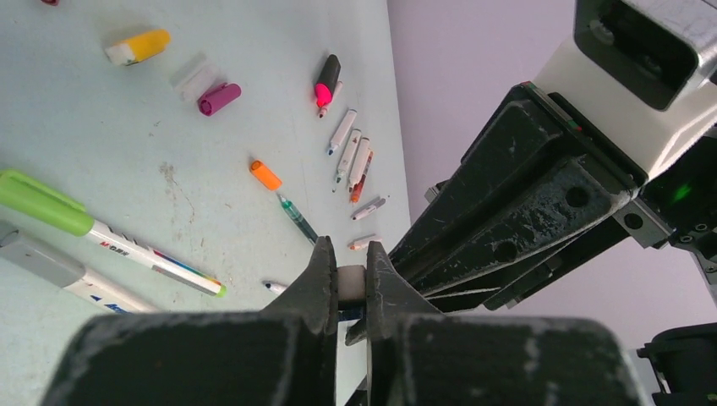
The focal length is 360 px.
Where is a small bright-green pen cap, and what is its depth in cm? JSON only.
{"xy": [28, 196], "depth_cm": 14.9}
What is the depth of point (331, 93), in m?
0.433
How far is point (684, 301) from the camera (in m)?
0.656
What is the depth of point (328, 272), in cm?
10.5
